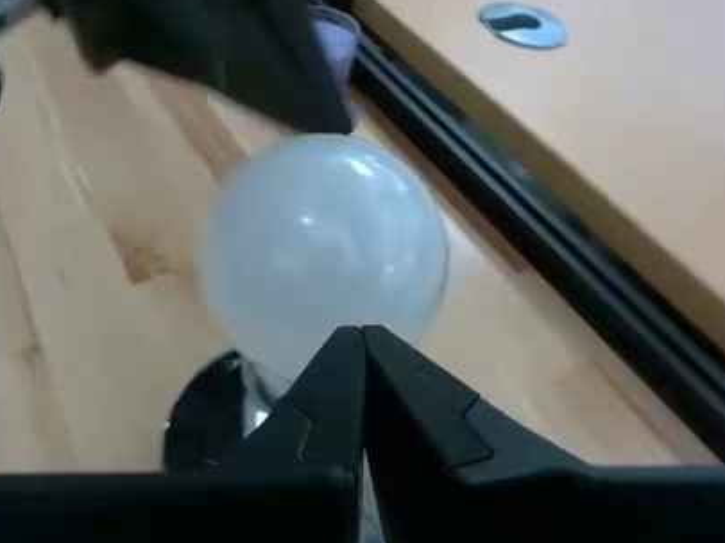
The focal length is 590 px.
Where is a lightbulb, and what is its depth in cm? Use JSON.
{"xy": [324, 260], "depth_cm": 12.6}
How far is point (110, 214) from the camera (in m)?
0.310
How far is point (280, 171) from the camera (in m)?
0.138
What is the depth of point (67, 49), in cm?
40.9
